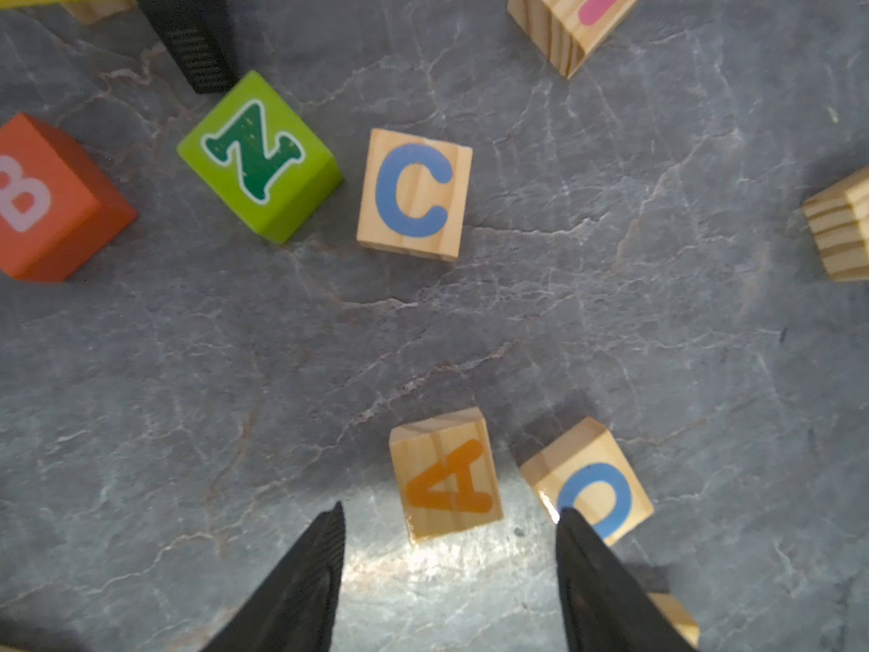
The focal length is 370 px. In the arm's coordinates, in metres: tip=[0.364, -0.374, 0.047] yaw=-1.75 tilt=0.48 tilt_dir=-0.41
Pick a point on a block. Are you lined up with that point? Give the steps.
Block: pixel (444, 471)
Where the gripper would land: (433, 506)
Gap right in the image ≈ 0.003 m
Gap up in the image ≈ 0.010 m
Image right, in the arm's axes = (cos(yaw), sin(yaw)) = (cos(-1.75), sin(-1.75)) = (-0.178, -0.984)
Image up, in the arm's axes = (-sin(yaw), cos(yaw)) = (0.984, -0.178)
Move = gap right × image right + gap up × image up = 0.003 × (-0.178, -0.984) + 0.010 × (0.984, -0.178) = (0.009, -0.005) m
Goal = tip + move = (0.364, -0.374) + (0.009, -0.005) = (0.373, -0.379) m
Distance to move = √(0.009² + (-0.005)²) = 0.010 m
Lined up (within 0.02 m)? 0.010 < 0.02, so yes
